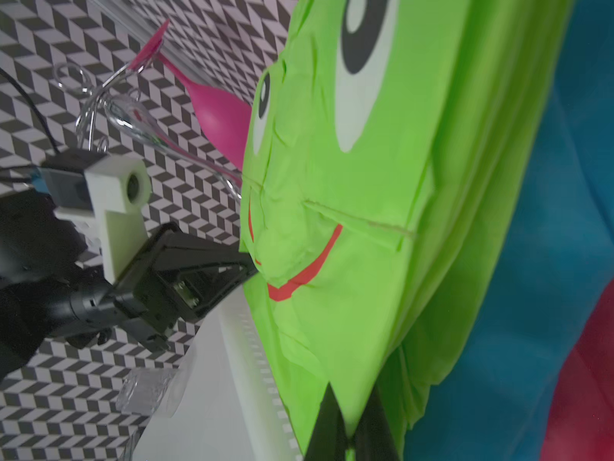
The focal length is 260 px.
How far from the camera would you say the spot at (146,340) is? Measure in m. Approximately 0.230 m.
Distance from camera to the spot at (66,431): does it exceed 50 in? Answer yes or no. no
